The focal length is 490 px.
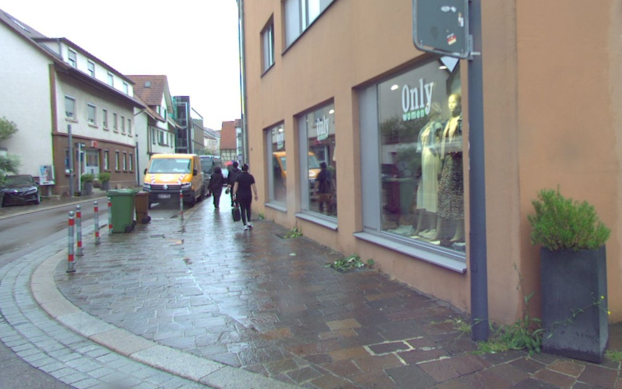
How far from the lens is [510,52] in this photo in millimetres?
3912

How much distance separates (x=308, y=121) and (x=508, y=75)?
22.4ft

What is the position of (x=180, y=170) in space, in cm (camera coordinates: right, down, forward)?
(-590, -108, 2230)

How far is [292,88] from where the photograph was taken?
1103 centimetres

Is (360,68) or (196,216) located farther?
(196,216)

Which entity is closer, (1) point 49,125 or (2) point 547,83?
(2) point 547,83

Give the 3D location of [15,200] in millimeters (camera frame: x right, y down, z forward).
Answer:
(-13193, 246, 22503)

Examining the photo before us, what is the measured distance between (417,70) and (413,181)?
2091 mm

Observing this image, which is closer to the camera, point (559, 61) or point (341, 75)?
point (559, 61)

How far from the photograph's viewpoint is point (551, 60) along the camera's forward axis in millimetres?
3853

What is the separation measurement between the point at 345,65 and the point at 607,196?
458 centimetres

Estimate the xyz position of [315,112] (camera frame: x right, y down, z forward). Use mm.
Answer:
(104, -1633, 9894)

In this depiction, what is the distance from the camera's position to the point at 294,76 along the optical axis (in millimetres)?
10822

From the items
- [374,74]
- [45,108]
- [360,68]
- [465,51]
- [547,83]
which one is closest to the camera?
[547,83]

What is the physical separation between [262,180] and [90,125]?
72.7 ft

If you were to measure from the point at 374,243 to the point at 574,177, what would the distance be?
10.9 ft

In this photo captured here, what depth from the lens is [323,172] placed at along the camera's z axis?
42.0 feet

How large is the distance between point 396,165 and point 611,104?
4370 millimetres

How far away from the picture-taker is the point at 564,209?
362 centimetres

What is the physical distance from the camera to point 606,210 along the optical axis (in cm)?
369

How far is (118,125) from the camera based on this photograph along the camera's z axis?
38.1 metres

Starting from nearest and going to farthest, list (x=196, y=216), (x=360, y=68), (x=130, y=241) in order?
(x=360, y=68) < (x=130, y=241) < (x=196, y=216)

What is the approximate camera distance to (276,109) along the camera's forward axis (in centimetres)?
1281
